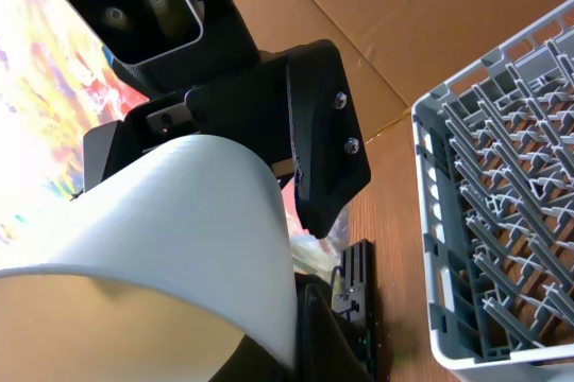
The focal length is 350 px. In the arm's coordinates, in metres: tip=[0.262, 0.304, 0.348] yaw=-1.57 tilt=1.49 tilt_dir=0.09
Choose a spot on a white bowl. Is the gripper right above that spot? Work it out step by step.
White bowl: at (155, 244)
Going straight down, the gripper lands at: (288, 315)
Error right in the picture ≈ 0.009 m (measured in the arm's xy plane; from this camera angle, the point appears left of the landing spot)
Error up in the picture ≈ -0.012 m (measured in the arm's xy plane; from this camera angle, the point appears above the landing spot)
Picture right, in the arm's axes = (cos(yaw), sin(yaw)) = (cos(-1.57), sin(-1.57)) = (0.001, -1.000)
Picture up, in the arm's axes = (-sin(yaw), cos(yaw)) = (1.000, 0.001)
Move = error right · picture right + error up · picture up = 0.009 · (0.001, -1.000) + (-0.012) · (1.000, 0.001) = (-0.012, -0.009) m
New position = tip + move = (0.262, 0.304) + (-0.012, -0.009) = (0.250, 0.295) m
Distance to move = √((-0.012)² + (-0.009)²) = 0.015 m
Lined up (within 0.02 m)? 0.015 < 0.02, so yes
